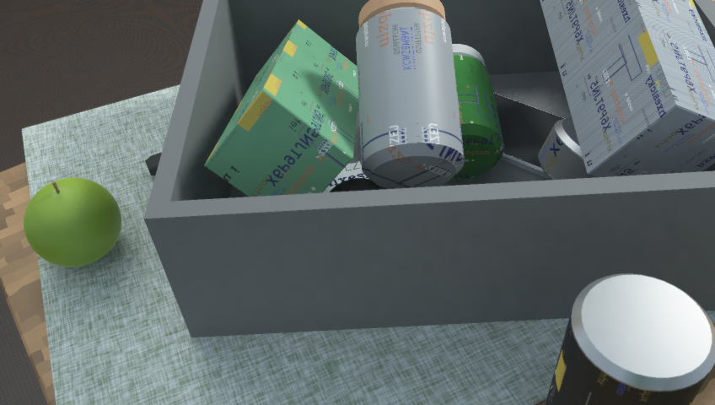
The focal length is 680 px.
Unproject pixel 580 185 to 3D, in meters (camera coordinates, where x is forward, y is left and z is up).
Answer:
(0.390, -0.127, 0.010)

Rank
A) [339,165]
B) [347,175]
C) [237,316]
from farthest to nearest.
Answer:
[347,175], [237,316], [339,165]

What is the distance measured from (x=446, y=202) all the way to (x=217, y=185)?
0.684ft

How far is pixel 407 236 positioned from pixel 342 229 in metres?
0.039

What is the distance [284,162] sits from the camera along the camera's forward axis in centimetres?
42.8

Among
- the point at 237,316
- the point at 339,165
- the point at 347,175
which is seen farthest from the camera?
the point at 347,175

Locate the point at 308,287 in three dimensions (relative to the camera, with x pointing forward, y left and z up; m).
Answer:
(0.438, 0.032, -0.054)

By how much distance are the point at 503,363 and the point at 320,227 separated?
15.6 centimetres

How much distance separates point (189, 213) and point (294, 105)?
0.311 feet

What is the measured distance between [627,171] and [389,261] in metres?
0.171

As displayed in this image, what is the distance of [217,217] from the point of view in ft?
1.281

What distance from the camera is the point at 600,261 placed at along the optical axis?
42.7 centimetres

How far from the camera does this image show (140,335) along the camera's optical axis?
478 millimetres

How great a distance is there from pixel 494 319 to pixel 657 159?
0.149 m

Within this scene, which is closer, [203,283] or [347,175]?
[203,283]

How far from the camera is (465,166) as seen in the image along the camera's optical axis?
0.548 meters

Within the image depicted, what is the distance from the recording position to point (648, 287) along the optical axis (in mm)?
336

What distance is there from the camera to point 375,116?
0.433 metres

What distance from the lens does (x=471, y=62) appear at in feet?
1.852

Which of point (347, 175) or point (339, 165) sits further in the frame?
point (347, 175)

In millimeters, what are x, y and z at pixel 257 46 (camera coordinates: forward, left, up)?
(641, 94, 146)

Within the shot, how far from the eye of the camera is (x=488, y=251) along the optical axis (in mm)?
417
